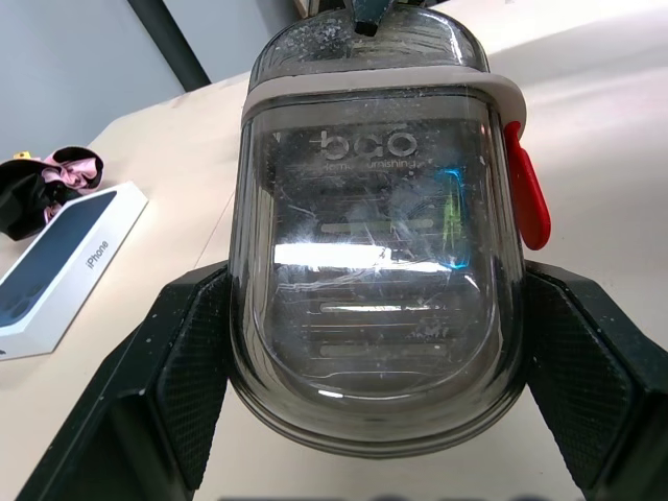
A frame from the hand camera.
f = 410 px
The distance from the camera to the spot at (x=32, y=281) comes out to 33.3cm.
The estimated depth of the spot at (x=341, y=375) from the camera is 7.7cm.
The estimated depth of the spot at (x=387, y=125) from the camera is 9.0cm.
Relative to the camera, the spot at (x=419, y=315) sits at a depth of 7.9cm.
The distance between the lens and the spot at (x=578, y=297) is 7.0cm.
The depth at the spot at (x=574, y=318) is 6.8cm.
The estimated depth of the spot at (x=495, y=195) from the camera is 8.7cm.
